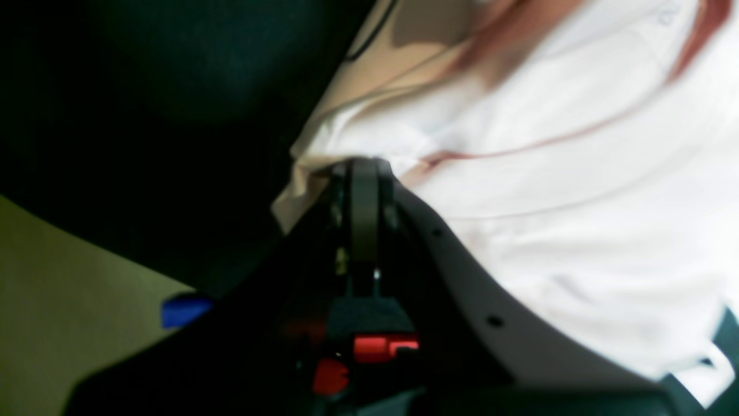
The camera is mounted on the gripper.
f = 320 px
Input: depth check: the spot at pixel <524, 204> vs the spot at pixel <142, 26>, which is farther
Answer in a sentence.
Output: It would be the spot at pixel <524, 204>.
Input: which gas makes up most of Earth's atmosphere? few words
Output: Nitrogen, about 78%
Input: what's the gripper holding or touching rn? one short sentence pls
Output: It's touching a crumpled piece of pale fabric.
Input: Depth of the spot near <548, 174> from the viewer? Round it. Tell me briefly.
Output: Close to 5 inches.
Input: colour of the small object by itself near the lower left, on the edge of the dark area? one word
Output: Blue
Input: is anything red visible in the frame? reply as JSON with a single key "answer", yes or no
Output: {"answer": "yes"}
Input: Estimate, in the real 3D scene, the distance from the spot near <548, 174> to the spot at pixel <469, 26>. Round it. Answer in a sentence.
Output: I get 3 inches.
